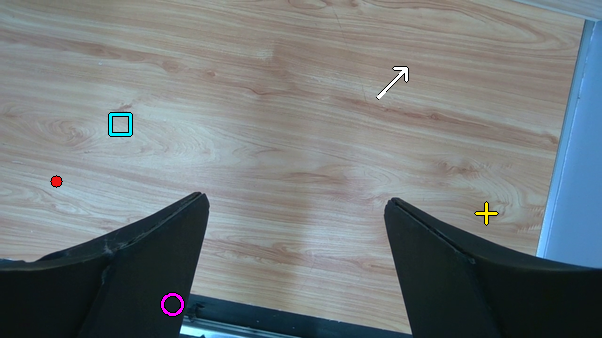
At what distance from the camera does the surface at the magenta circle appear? 110 mm
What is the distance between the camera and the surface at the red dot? 359 mm
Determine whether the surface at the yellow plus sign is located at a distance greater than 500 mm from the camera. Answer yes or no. no
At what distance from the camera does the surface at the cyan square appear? 356 mm
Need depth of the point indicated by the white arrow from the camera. 349 mm
